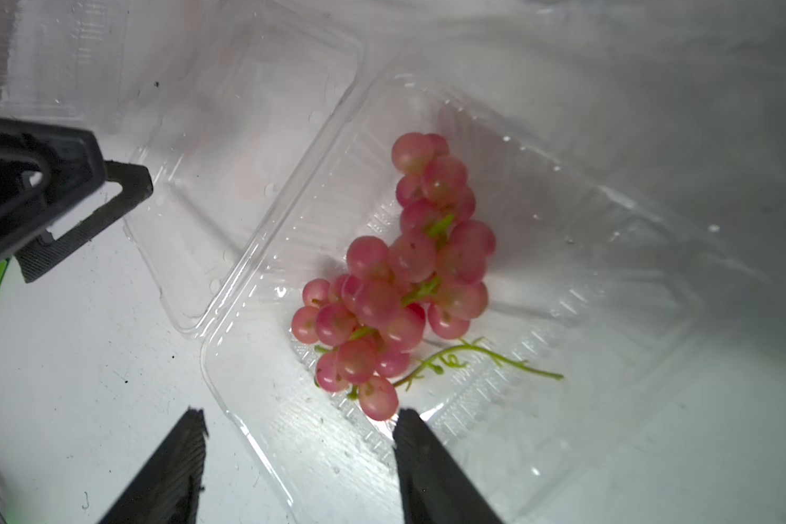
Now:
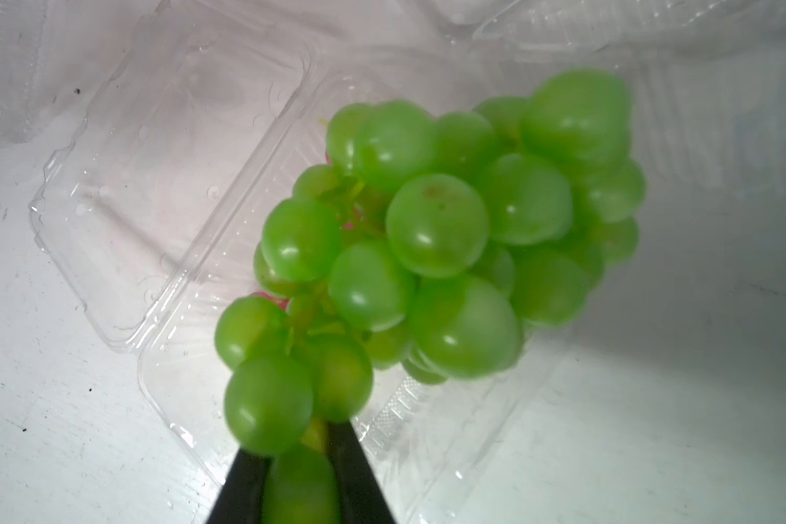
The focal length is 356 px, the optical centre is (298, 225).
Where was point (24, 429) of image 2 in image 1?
[126, 381]
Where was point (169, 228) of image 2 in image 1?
[233, 219]
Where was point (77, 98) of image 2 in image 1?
[157, 92]
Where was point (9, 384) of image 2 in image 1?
[114, 343]
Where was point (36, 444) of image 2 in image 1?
[134, 394]
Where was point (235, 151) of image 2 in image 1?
[293, 144]
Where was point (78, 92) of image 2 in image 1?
[157, 85]
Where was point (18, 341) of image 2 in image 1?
[118, 308]
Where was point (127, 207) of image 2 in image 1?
[198, 197]
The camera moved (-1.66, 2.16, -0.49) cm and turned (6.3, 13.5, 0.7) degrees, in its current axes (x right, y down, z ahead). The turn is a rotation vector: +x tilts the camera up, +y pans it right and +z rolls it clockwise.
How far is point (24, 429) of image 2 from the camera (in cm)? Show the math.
In image 1: (126, 381)
Lens distortion: small, but non-square pixels can throw off triangulation
Depth by eye ≈ 24.6 cm
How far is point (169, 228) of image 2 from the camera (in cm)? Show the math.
In image 1: (233, 219)
Lens distortion: small
Corrected for the turn = (233, 219) rotated by (-6.3, -13.5, -0.7) degrees = (140, 261)
Parallax in y = 261 - 228 = 33 px
Pixels from centre = 261 - 225 = 36 px
Depth = (focal length · move down - pixels from centre · move ahead) / parallax = (356 · 2.16 - 36 · (-0.49)) / 33 = (768.96 - (-17.64)) / 33 = 786.6 / 33 = 23.8 cm
